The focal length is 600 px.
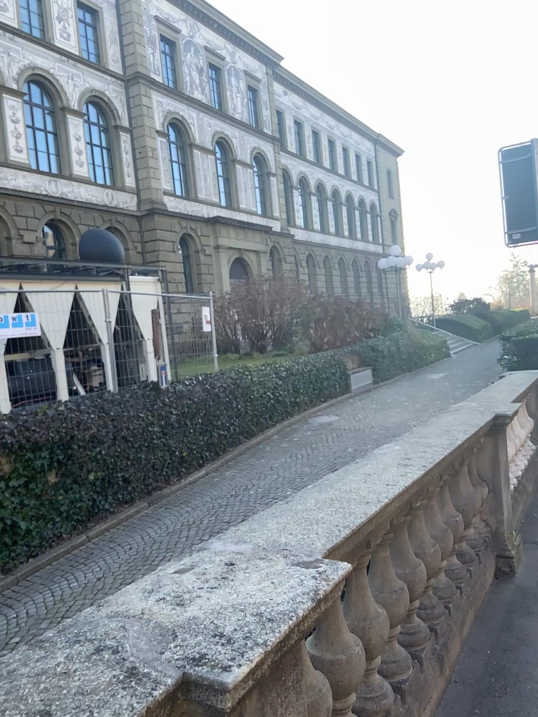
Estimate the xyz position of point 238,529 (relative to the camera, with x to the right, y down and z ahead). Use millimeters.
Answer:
(-80, 485, 1626)

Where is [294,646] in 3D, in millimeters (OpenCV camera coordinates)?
(58, 648, 1311)

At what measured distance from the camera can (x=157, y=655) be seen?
1003 millimetres

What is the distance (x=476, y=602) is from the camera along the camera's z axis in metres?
3.27

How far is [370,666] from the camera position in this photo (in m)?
2.10

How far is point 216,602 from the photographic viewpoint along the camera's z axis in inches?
46.2

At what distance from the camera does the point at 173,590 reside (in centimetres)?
124

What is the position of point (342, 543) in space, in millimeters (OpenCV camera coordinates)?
(217, 566, 1761)

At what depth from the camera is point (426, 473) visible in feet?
7.30

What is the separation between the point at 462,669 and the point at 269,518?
175 cm

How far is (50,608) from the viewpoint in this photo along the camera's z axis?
1.23 metres

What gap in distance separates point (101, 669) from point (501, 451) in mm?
3452

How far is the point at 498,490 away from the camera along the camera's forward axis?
3.86 m

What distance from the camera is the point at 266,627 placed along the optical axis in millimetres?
1076
